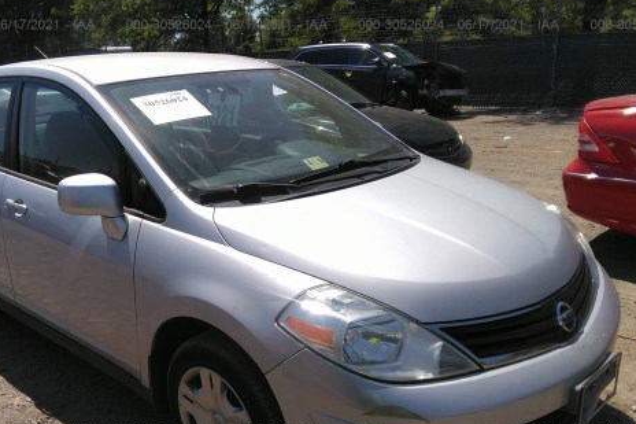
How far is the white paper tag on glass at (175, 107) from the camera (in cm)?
307.6
